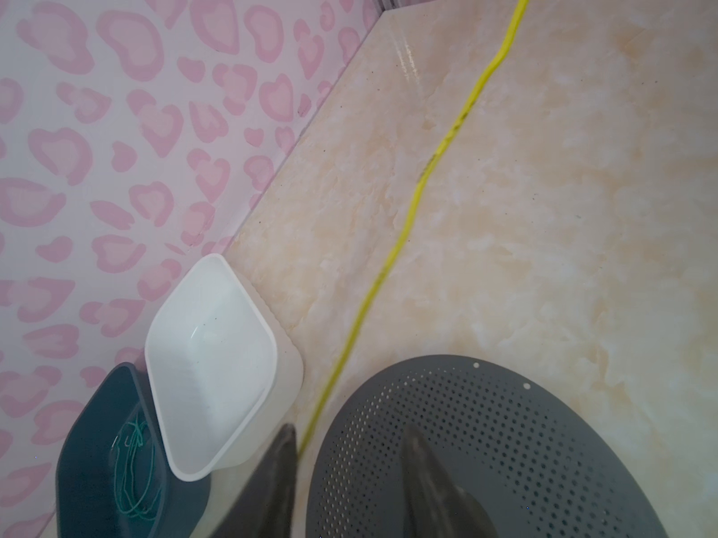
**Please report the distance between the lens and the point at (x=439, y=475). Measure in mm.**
about 72 mm

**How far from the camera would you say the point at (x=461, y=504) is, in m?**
about 0.065 m

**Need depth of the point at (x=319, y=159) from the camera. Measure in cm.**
about 49.6 cm

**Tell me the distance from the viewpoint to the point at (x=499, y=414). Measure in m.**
about 0.190 m

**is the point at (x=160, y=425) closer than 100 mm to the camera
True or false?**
false

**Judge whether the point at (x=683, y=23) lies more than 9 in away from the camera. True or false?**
true

